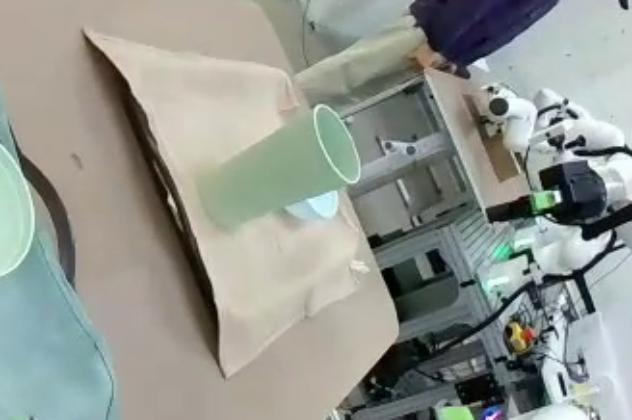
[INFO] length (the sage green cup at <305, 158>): 6.9 inches.
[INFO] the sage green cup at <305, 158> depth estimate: 27.3 inches.
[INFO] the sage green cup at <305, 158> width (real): 3.0 inches.
